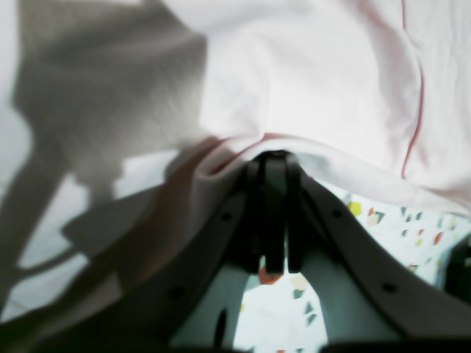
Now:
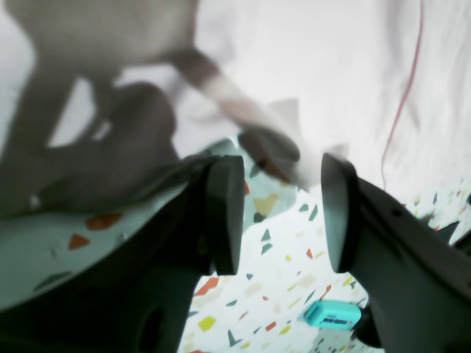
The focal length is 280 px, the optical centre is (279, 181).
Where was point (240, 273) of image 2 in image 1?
[312, 346]
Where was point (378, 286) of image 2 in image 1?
on the gripper
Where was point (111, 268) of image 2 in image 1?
on the gripper
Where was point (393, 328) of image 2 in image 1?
on the gripper
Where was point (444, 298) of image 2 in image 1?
on the gripper
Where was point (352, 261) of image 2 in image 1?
on the gripper
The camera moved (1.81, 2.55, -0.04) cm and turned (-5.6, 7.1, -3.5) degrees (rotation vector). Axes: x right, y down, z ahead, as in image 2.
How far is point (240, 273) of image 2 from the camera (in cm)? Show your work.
Same point in image 1: (312, 346)
Lens distortion: small
Without the rotation = (312, 346) rotated by (5.6, -7.1, 3.5) degrees = (268, 311)
Parallax in y = 311 - 273 = 38 px
Pixels from centre = 311 - 181 = 130 px
Depth = (focal length × move down - pixels from centre × move ahead) / parallax = (280 × 2.55 - 130 × (-0.04)) / 38 = (714 - (-5.2)) / 38 = 719.2 / 38 = 18.9 cm
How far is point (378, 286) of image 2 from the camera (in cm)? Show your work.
Same point in image 1: it moves with the camera, so can't triangulate
Estimated depth ≈ 7.8 cm
